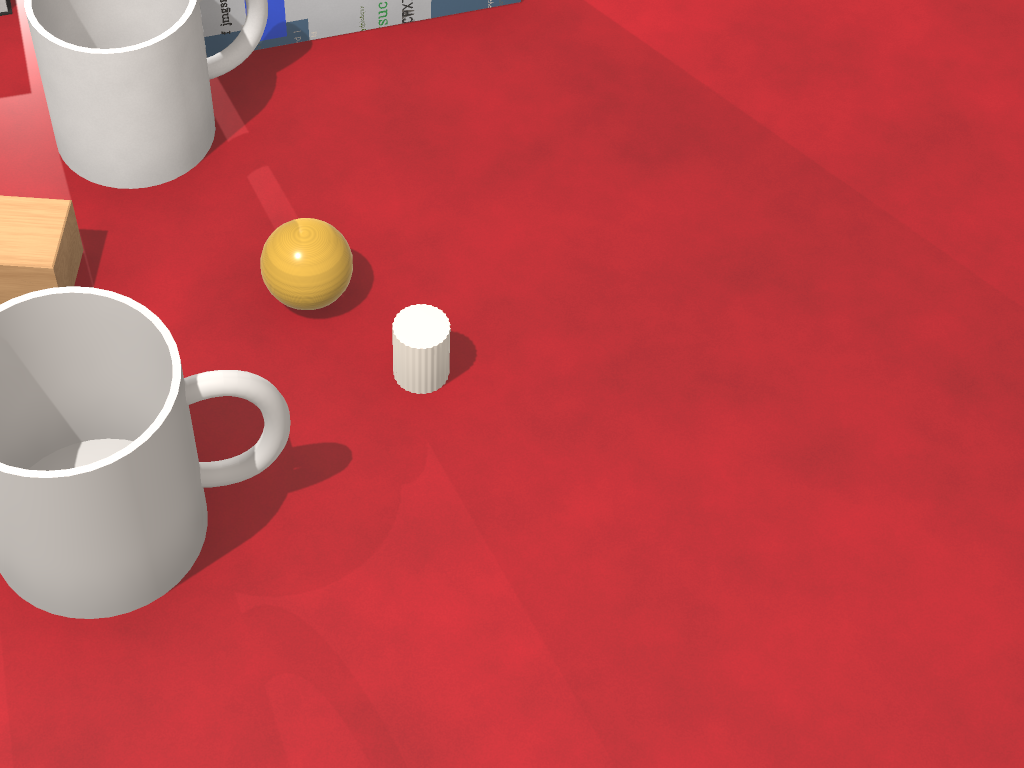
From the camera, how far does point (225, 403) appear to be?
732 mm

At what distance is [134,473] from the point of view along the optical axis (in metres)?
0.608

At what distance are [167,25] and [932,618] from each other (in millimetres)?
435

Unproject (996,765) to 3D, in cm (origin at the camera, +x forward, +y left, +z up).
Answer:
(64.8, -18.0, -14.2)

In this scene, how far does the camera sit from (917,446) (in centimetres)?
73.4

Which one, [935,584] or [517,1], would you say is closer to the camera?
[935,584]

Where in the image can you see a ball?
[306,264]

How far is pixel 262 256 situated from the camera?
74.5 centimetres

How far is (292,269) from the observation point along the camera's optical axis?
73.4cm

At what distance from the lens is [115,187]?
31.55 inches

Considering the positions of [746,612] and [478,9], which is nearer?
[746,612]

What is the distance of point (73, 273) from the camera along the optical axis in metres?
0.763

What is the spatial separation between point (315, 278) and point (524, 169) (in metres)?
0.135

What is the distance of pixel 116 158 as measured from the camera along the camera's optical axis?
78.6 centimetres

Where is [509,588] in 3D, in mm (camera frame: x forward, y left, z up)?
(684, 1, -80)

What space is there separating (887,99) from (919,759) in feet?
1.154

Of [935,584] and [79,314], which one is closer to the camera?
[79,314]

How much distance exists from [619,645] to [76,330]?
0.239m
